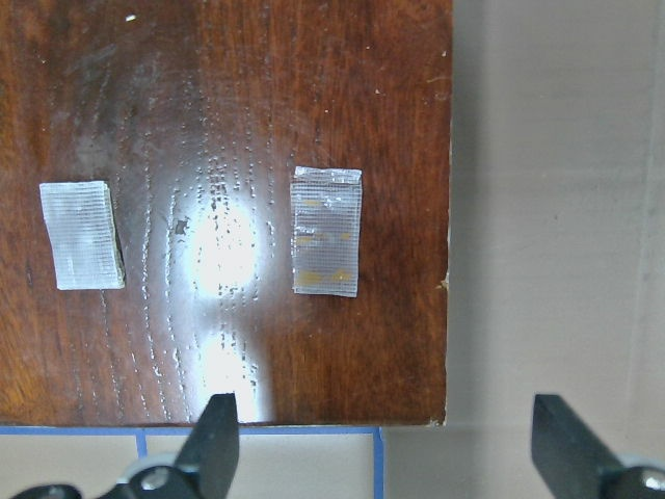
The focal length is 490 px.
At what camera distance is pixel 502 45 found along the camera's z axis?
379mm

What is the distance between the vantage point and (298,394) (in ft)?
0.775

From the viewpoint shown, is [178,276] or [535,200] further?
[535,200]

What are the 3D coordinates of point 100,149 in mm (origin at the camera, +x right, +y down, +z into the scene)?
(-108, -44, 217)

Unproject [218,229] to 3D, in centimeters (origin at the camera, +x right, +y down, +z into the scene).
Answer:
(-5.6, -0.9, 22.2)

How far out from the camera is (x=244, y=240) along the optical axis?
223 mm

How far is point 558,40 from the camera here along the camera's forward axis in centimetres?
37.6

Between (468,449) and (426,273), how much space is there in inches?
12.00

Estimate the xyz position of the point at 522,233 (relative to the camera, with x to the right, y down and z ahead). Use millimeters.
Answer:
(153, -13, 409)

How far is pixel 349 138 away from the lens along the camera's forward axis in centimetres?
21.3

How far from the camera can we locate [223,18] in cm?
20.6

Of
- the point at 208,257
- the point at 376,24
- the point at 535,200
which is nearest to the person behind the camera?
the point at 376,24

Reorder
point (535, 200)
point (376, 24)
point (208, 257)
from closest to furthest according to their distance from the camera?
point (376, 24) < point (208, 257) < point (535, 200)

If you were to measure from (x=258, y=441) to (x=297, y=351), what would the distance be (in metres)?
0.276

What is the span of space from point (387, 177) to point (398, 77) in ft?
0.139

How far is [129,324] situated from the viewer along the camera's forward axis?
23.2cm

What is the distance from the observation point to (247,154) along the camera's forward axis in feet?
0.707

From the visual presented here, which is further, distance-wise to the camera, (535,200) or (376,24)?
(535,200)

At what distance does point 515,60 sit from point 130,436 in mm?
481

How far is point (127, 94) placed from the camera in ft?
0.697

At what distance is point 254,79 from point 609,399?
418 mm

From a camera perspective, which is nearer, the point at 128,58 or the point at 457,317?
the point at 128,58

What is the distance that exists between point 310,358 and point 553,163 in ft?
0.910
